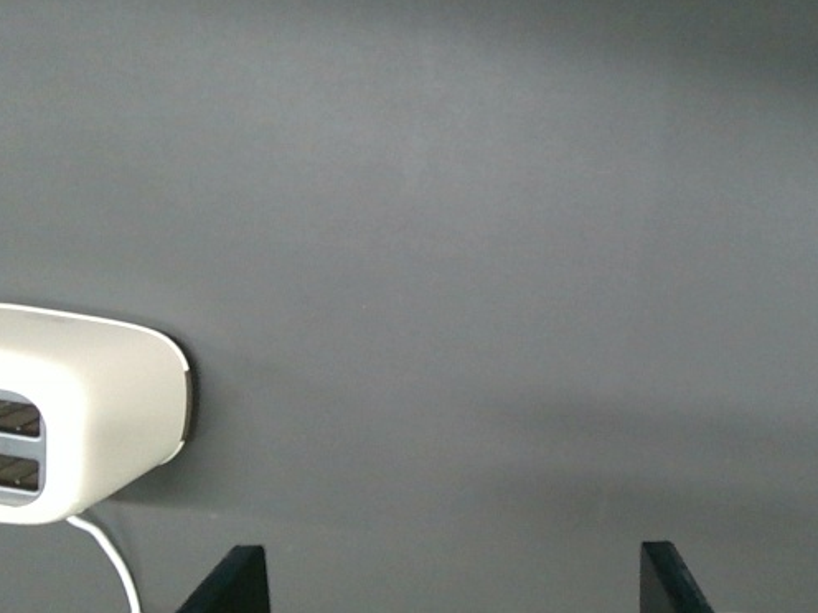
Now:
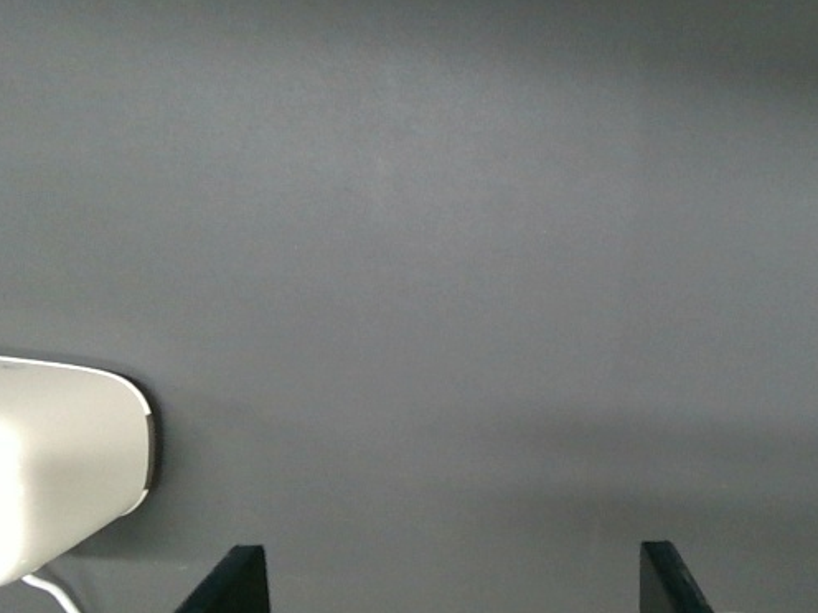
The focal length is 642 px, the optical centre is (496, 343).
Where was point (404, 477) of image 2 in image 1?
[425, 439]
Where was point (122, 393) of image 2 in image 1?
[164, 350]
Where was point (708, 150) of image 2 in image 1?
[729, 139]
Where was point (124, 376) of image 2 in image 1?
[165, 333]
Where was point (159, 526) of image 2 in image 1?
[192, 476]
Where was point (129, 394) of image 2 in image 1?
[170, 351]
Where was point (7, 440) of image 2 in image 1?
[66, 388]
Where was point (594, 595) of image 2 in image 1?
[599, 558]
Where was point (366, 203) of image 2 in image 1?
[400, 178]
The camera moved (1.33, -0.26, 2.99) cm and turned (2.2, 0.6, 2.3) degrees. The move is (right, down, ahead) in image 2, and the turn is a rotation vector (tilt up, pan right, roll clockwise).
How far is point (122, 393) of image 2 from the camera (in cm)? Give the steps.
In image 1: (164, 350)
Lens distortion: small
Without the rotation = (164, 350) rotated by (-2.2, -0.6, -2.3) degrees = (156, 388)
Parallax in x = 156 − 122 = 34 px
Pixels from centre = 156 − 496 = -340 px
Depth = (focal length × move right − pixels from centre × move ahead) ÷ parallax = (642 × 1.33 − (-340) × 2.99) ÷ 34 = (853.86 − (-1016.6)) ÷ 34 = 1870.46 ÷ 34 = 55.0 cm
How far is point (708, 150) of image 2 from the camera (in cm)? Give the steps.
In image 1: (729, 139)
Lens distortion: small
Without the rotation = (729, 139) rotated by (-2.2, -0.6, -2.3) degrees = (711, 158)
Parallax in y = 158 − 150 = 8 px, too small to triangulate
Depth by eye ≈ 53.6 cm
